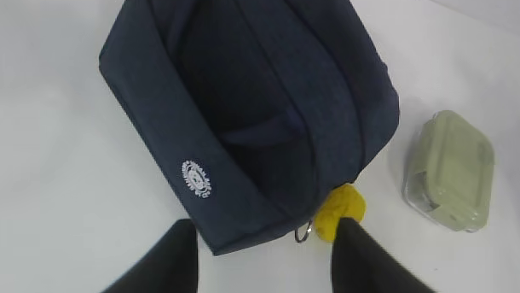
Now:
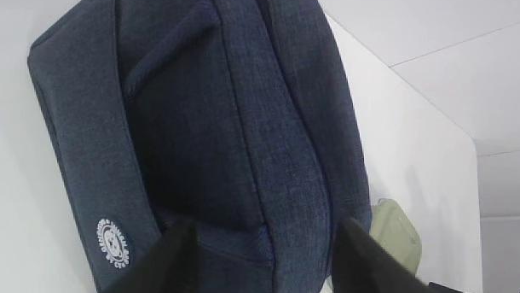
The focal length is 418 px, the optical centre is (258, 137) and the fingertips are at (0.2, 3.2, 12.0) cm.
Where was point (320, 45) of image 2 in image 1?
out of view
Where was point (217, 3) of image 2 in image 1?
out of view
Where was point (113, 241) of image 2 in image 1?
[196, 176]
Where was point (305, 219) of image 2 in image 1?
[326, 96]
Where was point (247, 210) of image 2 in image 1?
[275, 97]
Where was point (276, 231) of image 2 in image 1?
[303, 106]
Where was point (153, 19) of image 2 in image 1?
out of view
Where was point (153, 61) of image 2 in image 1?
[182, 20]
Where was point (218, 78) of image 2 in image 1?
[228, 8]
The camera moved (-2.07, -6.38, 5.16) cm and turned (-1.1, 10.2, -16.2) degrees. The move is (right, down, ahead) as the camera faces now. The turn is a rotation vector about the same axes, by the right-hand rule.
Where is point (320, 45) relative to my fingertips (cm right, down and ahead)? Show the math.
In image 1: out of view, so can't triangulate
Depth by eye ≈ 25.7 cm
Right of the camera = (x − centre x) × depth ÷ focal length = (320 − 258) × 25.7 ÷ 418 = 3.8 cm
Down from the camera = (y − centre y) × depth ÷ focal length = (45 − 137) × 25.7 ÷ 418 = -5.7 cm
Offset = (right, down, depth) − fingertips = (3.8, -5.7, 25.7) − (0.2, 3.2, 12.0) = (3.6, -8.9, 13.7) cm
Between the fingers? no
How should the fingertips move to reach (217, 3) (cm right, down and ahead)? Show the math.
In image 1: out of view, so can't triangulate
Depth by eye ≈ 19.5 cm
Right of the camera = (x − centre x) × depth ÷ focal length = (217 − 258) × 19.5 ÷ 418 = -1.9 cm
Down from the camera = (y − centre y) × depth ÷ focal length = (3 − 137) × 19.5 ÷ 418 = -6.3 cm
Offset = (right, down, depth) − fingertips = (-1.9, -6.3, 19.5) − (0.2, 3.2, 12.0) = (-2.1, -9.5, 7.5) cm
Between the fingers? no
